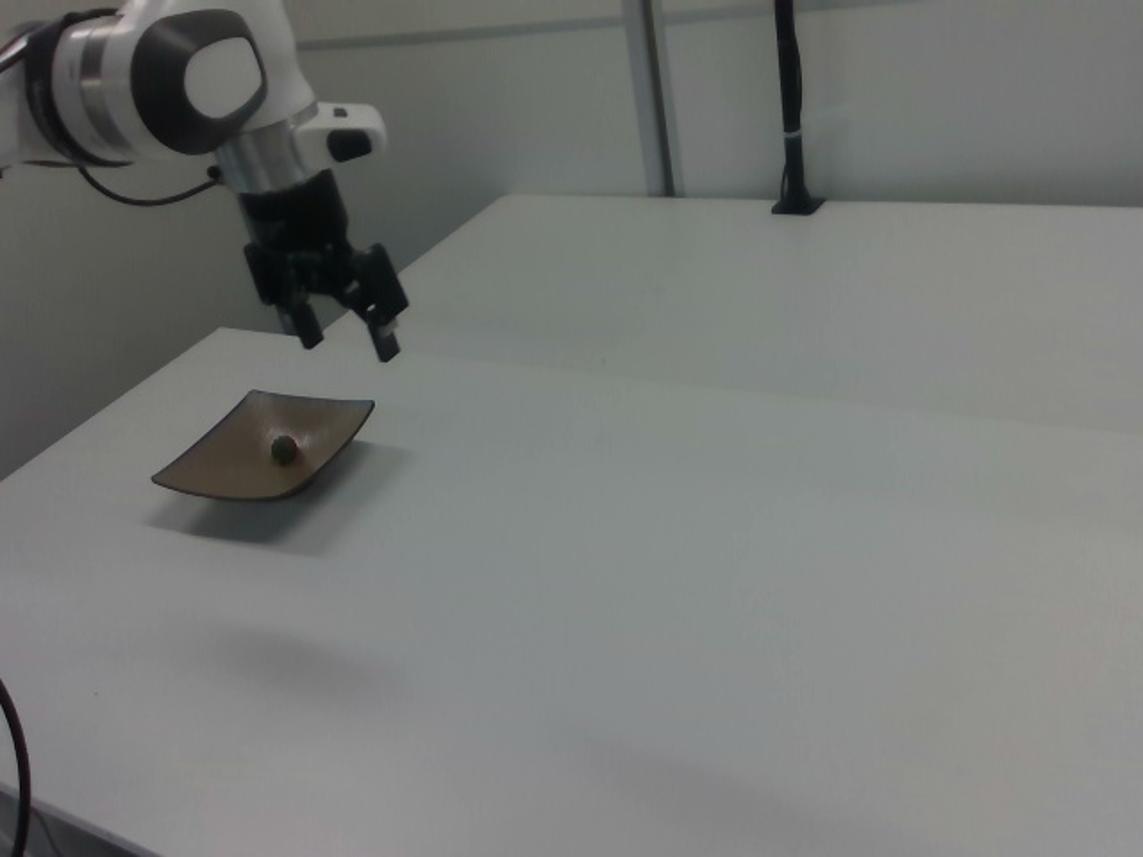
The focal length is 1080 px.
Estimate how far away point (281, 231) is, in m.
0.851
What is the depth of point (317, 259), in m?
0.887
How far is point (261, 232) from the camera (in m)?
0.862
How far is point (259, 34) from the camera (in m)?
0.771
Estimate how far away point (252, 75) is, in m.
0.748
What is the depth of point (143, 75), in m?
0.690
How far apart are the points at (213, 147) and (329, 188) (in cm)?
12.5
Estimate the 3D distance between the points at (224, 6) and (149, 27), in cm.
6.6
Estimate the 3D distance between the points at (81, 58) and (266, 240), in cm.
19.6
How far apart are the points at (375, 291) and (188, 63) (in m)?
0.230
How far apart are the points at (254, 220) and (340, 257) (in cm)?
7.2
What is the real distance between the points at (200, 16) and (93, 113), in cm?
9.5
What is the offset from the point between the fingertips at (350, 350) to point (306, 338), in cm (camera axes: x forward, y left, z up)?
1.2, 4.2, 1.2
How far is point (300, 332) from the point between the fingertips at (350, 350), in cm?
4.9
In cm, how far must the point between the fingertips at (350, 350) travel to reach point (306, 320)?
5.1
